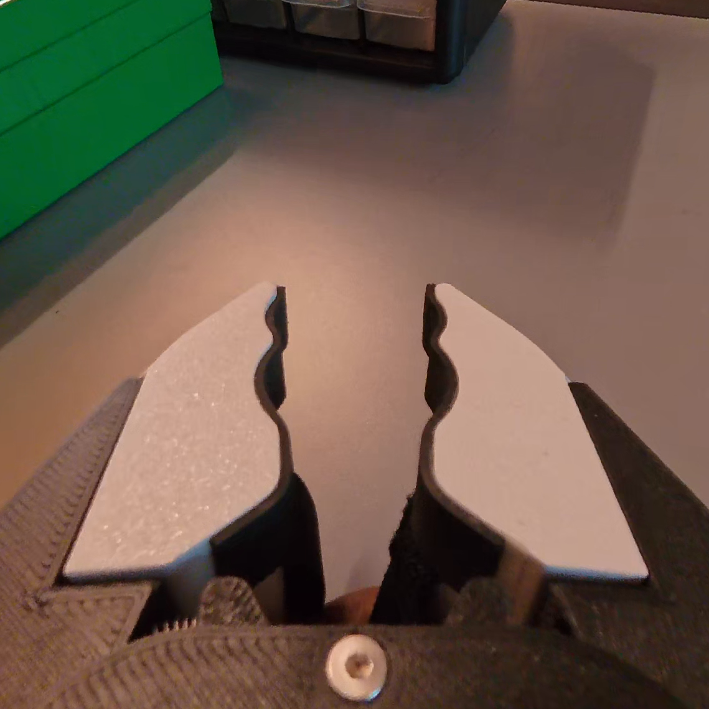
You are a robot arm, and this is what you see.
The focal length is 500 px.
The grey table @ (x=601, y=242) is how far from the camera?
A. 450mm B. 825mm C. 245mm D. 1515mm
C
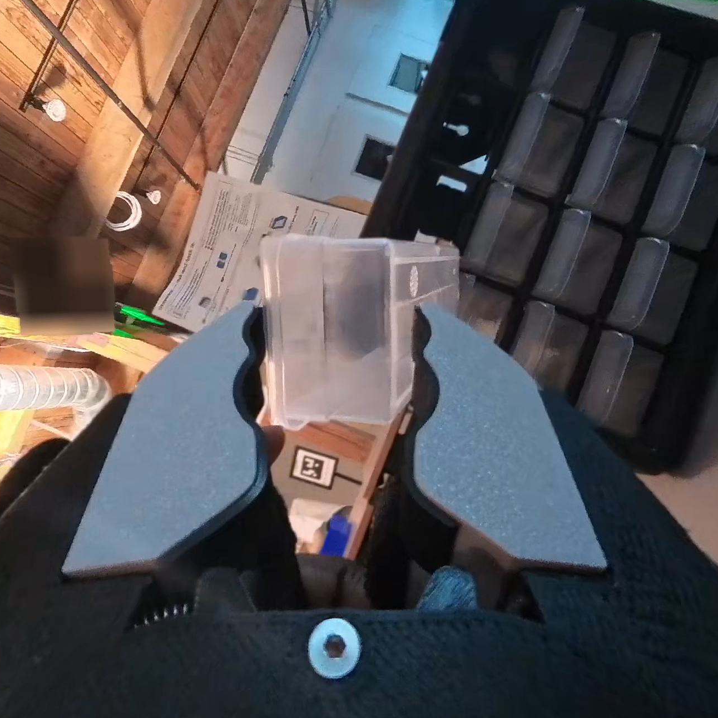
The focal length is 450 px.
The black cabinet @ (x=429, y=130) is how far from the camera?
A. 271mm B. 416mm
A
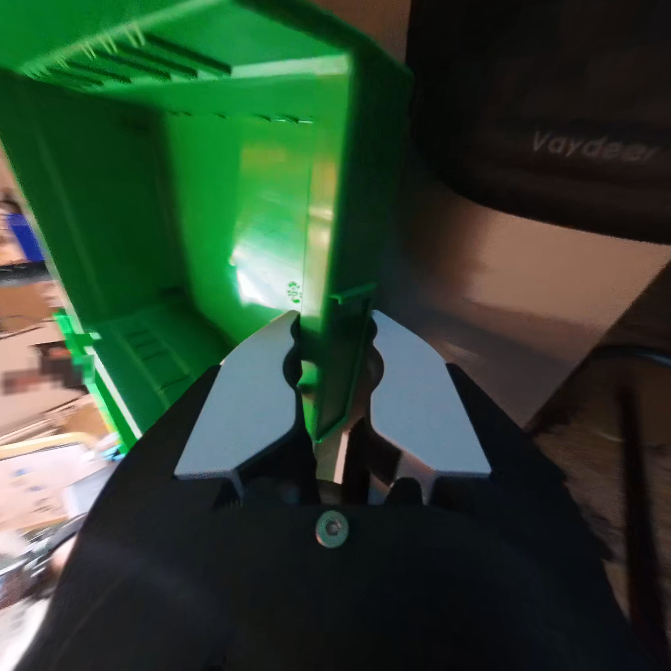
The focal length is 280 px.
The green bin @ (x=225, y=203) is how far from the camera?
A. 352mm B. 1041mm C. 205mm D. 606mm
C
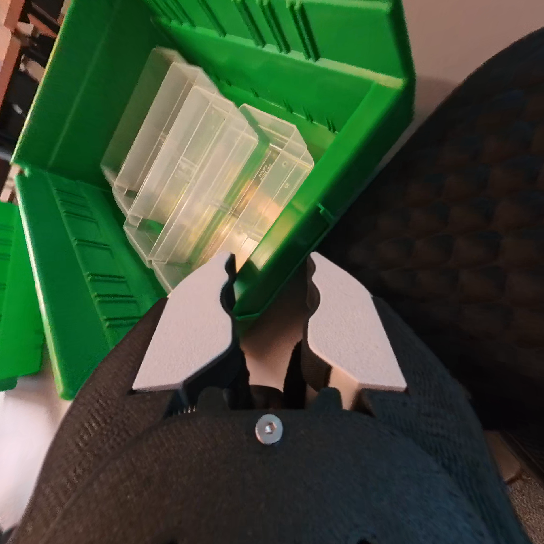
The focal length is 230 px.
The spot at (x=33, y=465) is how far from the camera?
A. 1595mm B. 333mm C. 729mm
B
